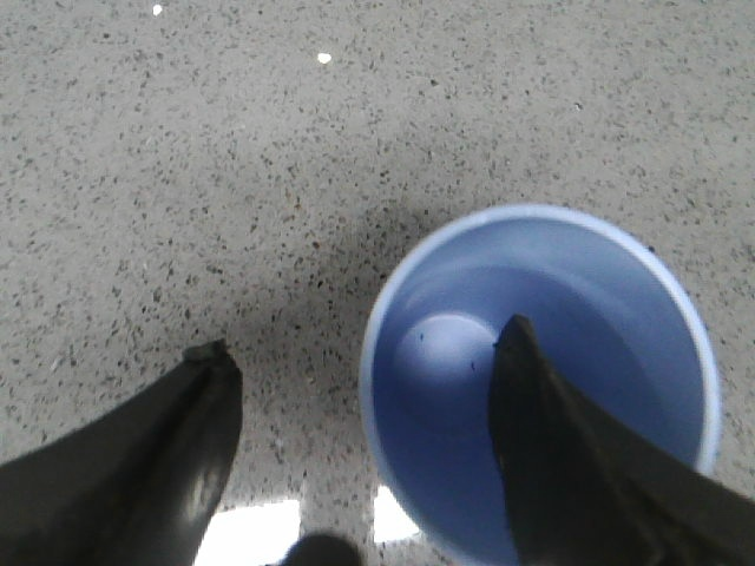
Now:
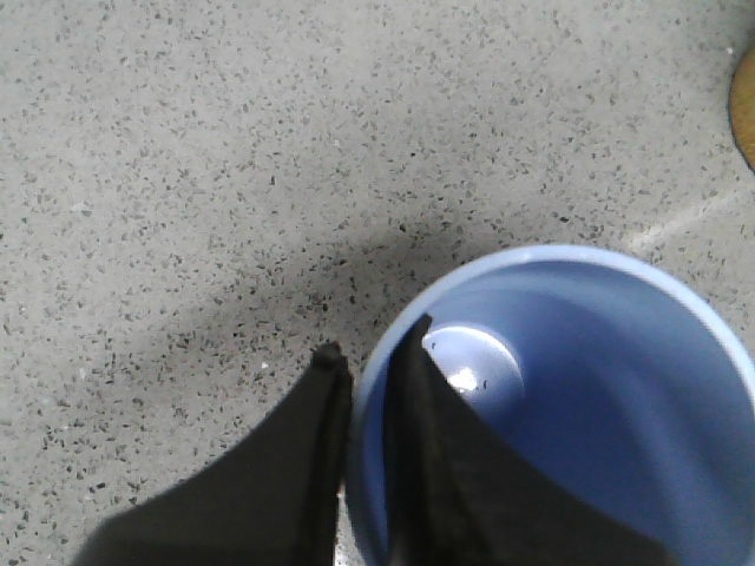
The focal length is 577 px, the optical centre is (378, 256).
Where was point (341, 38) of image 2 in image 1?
out of view
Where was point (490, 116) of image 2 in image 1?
out of view
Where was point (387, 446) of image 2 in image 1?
on the gripper
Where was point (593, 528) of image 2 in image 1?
on the gripper
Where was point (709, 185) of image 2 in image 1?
out of view
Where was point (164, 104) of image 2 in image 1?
[663, 44]
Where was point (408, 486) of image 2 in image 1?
on the gripper
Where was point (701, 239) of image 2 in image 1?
out of view
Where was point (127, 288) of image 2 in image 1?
[597, 179]
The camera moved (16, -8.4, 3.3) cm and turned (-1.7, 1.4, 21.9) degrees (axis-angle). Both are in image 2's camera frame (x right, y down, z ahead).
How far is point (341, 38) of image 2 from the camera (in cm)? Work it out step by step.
Match in image 1: out of view, so can't triangulate
Estimated depth: about 23.4 cm
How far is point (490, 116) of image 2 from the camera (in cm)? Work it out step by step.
Match in image 1: out of view, so can't triangulate
Estimated depth: about 22.8 cm
